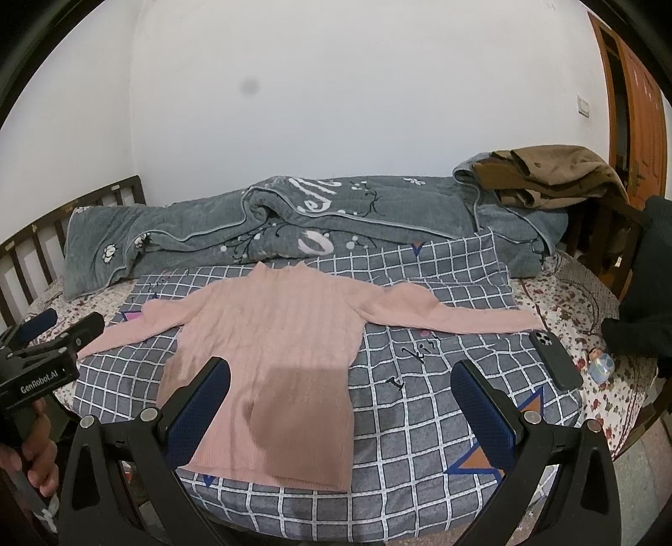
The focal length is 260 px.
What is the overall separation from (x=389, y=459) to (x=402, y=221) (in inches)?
21.83

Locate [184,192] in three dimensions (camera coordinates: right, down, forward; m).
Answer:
(-0.756, -0.454, 1.026)

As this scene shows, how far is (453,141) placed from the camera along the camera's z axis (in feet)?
2.773

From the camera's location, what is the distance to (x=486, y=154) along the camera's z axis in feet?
2.102

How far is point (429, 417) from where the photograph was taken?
0.954 feet

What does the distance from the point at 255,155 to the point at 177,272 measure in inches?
23.56

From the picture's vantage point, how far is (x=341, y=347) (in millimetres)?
411

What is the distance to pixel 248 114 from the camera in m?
0.841

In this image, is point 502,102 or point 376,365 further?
point 502,102

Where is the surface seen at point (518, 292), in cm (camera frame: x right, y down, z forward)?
(44.9, 1.6, 54.8)

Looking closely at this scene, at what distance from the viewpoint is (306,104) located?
0.820m

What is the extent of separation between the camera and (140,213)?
0.754 meters

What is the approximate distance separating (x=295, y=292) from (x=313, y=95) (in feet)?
2.580

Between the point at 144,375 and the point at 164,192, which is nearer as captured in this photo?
the point at 144,375

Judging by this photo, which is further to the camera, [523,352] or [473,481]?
[523,352]

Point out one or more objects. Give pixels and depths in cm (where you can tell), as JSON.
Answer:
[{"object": "small bottle", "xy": [600, 365]}, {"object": "small pink knit sweater", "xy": [277, 348], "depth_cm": 41.0}, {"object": "dark phone", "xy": [554, 357], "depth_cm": 33.5}, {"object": "grey checked sheet", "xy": [419, 399], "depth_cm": 31.3}]

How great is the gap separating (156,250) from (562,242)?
1370mm

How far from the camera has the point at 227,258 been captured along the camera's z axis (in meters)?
0.684
